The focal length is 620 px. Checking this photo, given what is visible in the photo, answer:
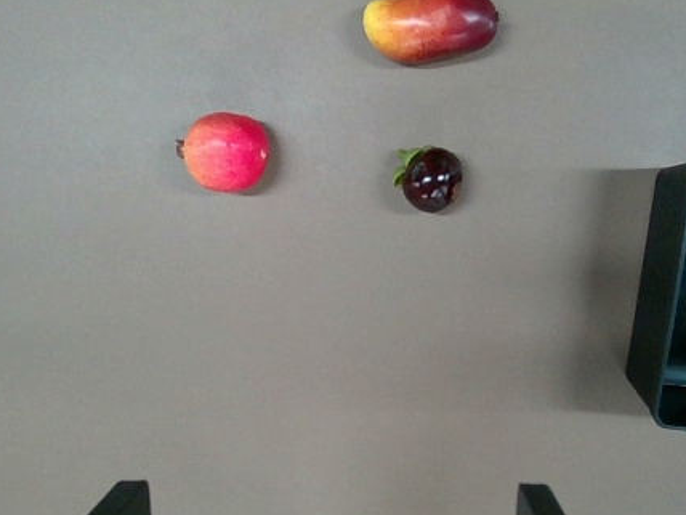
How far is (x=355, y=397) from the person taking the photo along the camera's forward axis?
0.667 meters

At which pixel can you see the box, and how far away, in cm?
[651,291], 58.3 cm

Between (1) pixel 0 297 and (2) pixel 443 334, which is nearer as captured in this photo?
(2) pixel 443 334

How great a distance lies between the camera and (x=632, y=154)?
0.606 m

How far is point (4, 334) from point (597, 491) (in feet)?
2.212

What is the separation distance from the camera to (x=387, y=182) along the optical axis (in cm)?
63.2

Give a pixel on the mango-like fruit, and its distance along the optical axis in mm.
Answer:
(431, 23), 555 mm

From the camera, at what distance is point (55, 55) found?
648 mm

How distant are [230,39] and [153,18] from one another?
80 mm

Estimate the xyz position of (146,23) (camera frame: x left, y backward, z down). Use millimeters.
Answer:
(195, -634, -233)

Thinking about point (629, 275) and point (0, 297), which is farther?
point (0, 297)

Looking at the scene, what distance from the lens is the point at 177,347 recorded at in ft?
2.228

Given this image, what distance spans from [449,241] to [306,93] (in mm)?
206

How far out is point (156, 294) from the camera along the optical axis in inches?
26.51

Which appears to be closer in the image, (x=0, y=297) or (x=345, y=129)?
(x=345, y=129)

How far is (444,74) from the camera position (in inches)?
24.12

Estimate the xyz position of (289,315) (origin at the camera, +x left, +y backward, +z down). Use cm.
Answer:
(5.6, -66.2, 6.2)

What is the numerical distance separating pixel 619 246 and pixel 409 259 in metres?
0.214

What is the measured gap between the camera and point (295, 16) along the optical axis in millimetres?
619
